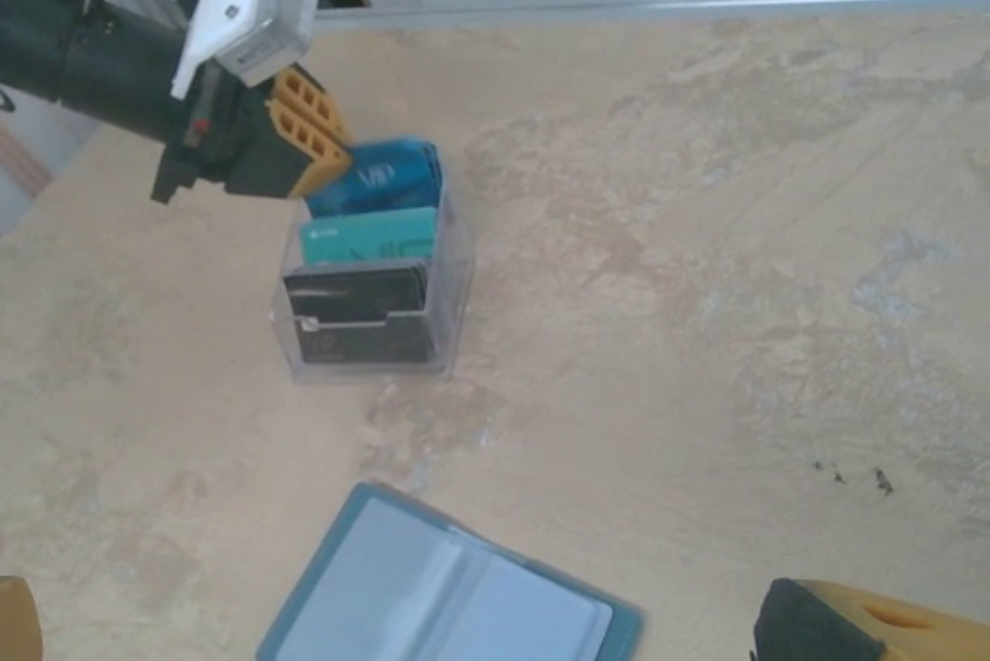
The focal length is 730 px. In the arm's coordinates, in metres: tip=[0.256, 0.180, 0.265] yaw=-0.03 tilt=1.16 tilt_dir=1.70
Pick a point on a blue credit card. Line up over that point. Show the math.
Blue credit card: pixel (387, 234)
Spot straight below the gripper: below the picture
Gap right in the picture ≈ -0.077 m
Gap up in the picture ≈ 0.290 m
Picture right, in the arm's axes = (cos(yaw), sin(yaw)) = (cos(-0.03), sin(-0.03)) = (1.000, -0.030)
Picture up, in the arm's axes = (-sin(yaw), cos(yaw)) = (0.030, 1.000)
Move = gap right · picture right + gap up · picture up = -0.077 · (1.000, -0.030) + 0.290 · (0.030, 1.000) = (-0.068, 0.292) m
Goal = tip + move = (0.256, 0.180) + (-0.068, 0.292) = (0.188, 0.472) m
Length of the move = √((-0.068)² + 0.292²) = 0.300 m
Lined up before moving (within 0.02 m)? 0.300 ≥ 0.02, so no
